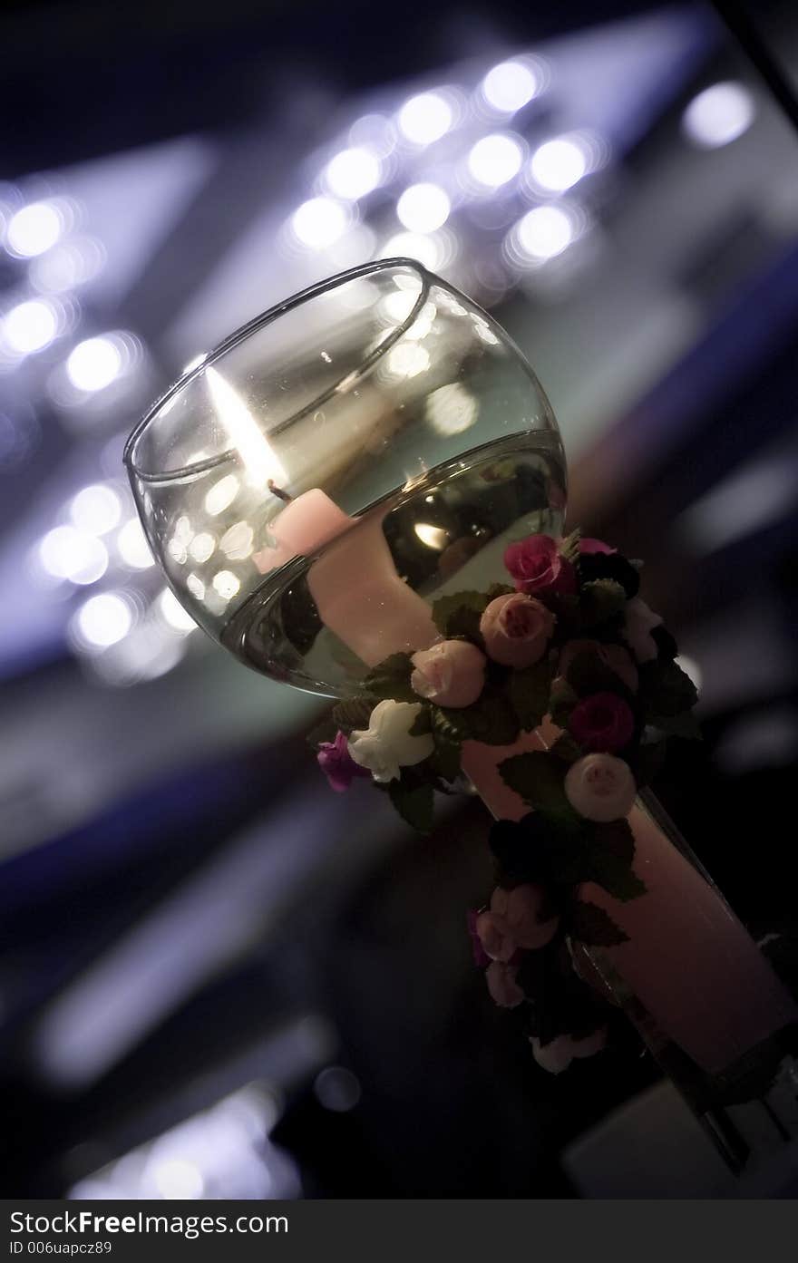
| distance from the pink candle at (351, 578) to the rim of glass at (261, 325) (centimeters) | 7 |
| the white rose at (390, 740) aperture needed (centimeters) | 2 |
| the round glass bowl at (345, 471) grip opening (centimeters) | 11 |
